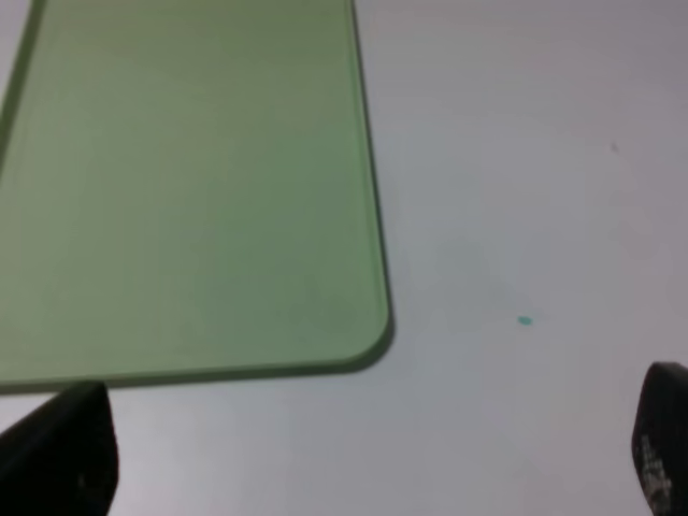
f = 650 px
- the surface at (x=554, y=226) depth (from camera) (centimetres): 46
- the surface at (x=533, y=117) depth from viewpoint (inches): 20
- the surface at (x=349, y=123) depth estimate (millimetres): 494
